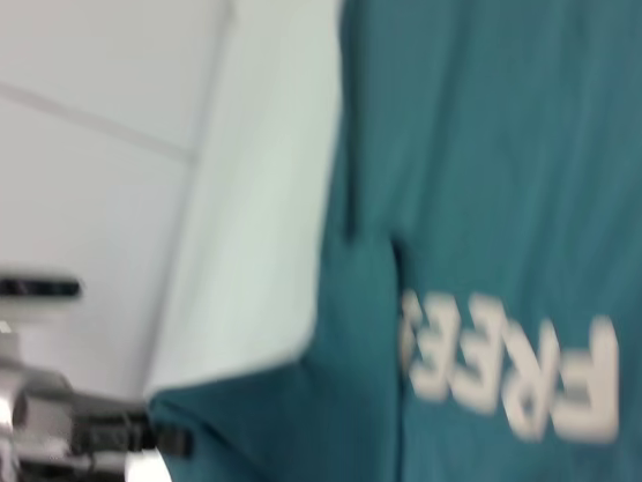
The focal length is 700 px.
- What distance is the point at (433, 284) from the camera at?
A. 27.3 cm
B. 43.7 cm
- B
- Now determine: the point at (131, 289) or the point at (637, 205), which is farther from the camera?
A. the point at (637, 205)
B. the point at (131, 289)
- B
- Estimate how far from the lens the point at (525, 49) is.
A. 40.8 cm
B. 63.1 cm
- A
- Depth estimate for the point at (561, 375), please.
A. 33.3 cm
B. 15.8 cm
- A
